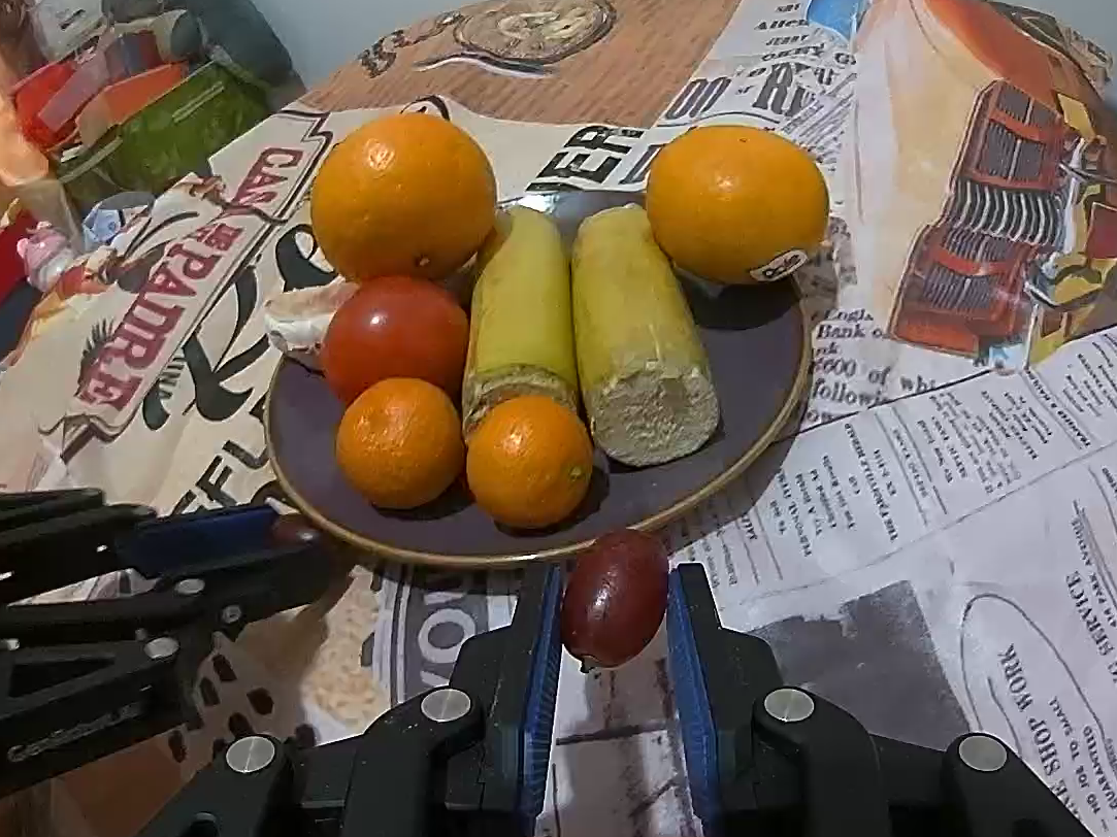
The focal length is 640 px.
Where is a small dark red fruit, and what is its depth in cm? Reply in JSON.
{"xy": [612, 614], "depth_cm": 11.2}
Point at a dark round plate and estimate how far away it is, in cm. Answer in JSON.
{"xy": [755, 336], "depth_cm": 20.3}
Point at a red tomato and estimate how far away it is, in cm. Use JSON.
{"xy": [399, 326], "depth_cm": 18.6}
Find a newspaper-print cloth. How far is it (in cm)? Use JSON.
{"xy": [1058, 508], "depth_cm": 14.9}
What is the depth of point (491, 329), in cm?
18.8
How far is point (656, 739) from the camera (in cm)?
13.9
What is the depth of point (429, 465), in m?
0.167
